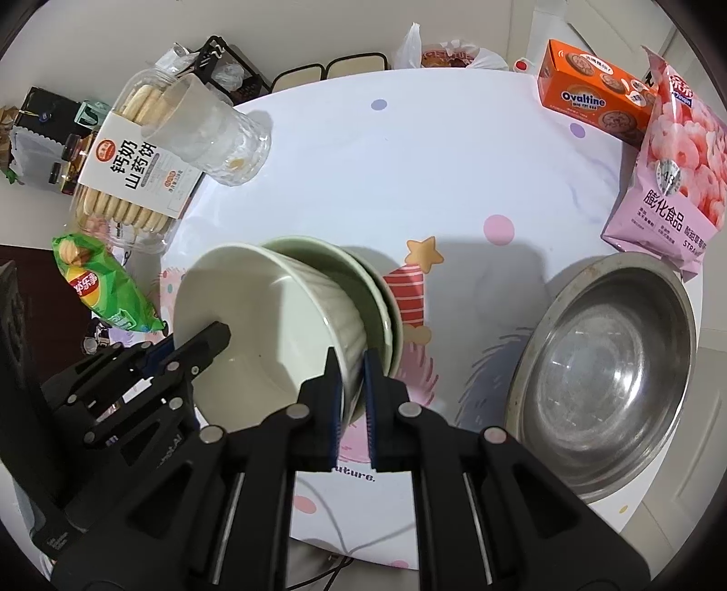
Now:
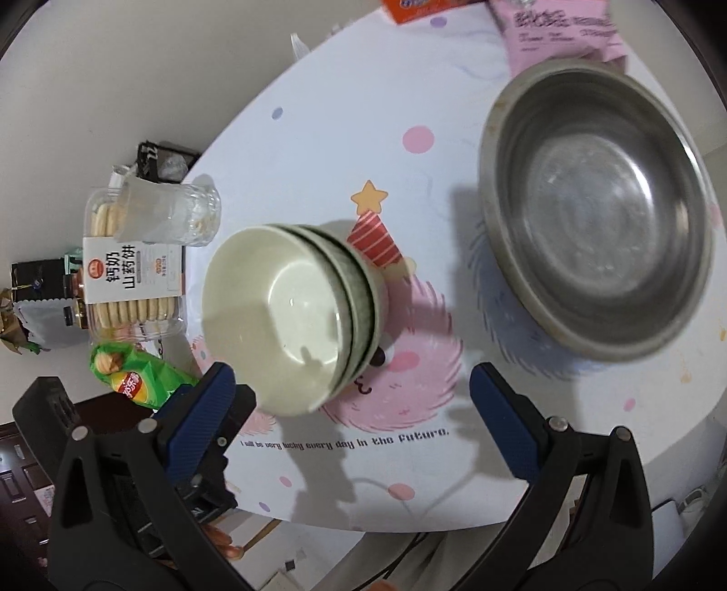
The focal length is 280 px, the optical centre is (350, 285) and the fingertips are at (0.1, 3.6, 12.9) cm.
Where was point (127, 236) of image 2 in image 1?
[157, 139]
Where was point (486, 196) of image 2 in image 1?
[541, 332]
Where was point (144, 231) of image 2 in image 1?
[177, 143]
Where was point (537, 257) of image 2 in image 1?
[531, 391]
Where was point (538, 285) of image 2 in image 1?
[522, 411]
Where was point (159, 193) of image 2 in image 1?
[214, 112]
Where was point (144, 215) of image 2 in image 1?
[187, 127]
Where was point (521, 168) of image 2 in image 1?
[566, 316]
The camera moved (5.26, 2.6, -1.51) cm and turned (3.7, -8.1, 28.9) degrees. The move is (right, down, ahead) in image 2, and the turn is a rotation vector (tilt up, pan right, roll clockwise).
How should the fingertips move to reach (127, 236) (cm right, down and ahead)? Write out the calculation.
Match in image 1: (157, 139)
Lens distortion: too large to triangulate
Estimated depth ≈ 21.2 cm
Right of the camera ≈ -22.4 cm
Down from the camera ≈ -4.9 cm
From the fingertips = (right, down, depth) - fingertips = (-22.4, -4.9, 21.2) - (0.1, 3.6, 12.9) = (-22.5, -8.5, 8.3) cm
Would the fingertips close on that exact spot? no
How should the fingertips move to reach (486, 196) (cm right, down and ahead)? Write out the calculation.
Match in image 1: (541, 332)
Lens distortion: too large to triangulate
Estimated depth ≈ 12.7 cm
Right of the camera ≈ 7.0 cm
Down from the camera ≈ -4.6 cm
From the fingertips = (right, down, depth) - fingertips = (7.0, -4.6, 12.7) - (0.1, 3.6, 12.9) = (6.9, -8.2, -0.2) cm
Would the fingertips close on that exact spot? no
